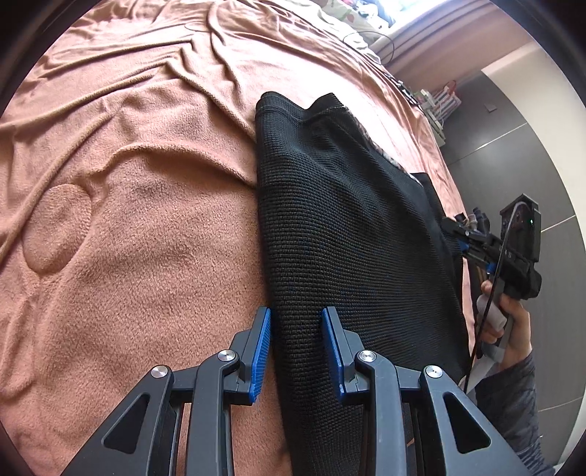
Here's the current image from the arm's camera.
* **point column 394, row 291 distance from lens:** 17.7 cm
* **point column 123, row 348 depth value:** 7.9 cm
* **3D distance between point column 123, row 348 and point column 469, row 126:** 194.0 cm
* **point column 149, row 198 / point column 206, row 109 distance:** 9.6 cm
